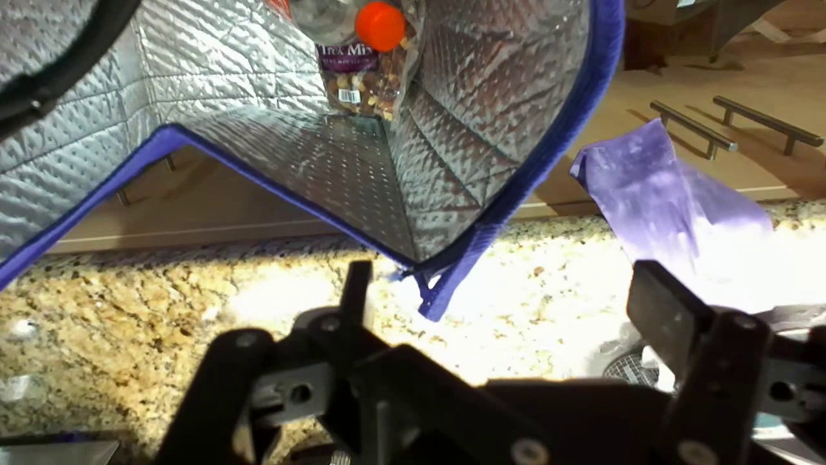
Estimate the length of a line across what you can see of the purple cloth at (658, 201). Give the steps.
Actual size ≈ 17.2 cm
Endpoints: (591, 144), (754, 283)
Size in pixels = √((754 - 591)² + (283 - 144)²) = 214 px
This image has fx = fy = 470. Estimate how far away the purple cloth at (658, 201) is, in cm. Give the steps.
Depth = focal length × actual size / size in pixels = 470 × 17.2 / 214 = 37.8 cm
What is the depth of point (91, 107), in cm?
37.8
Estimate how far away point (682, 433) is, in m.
0.07
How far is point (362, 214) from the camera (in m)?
0.26
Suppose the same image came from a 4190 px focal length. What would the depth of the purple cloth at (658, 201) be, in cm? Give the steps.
Depth = focal length × actual size / size in pixels = 4190 × 17.2 / 214 = 336.8 cm
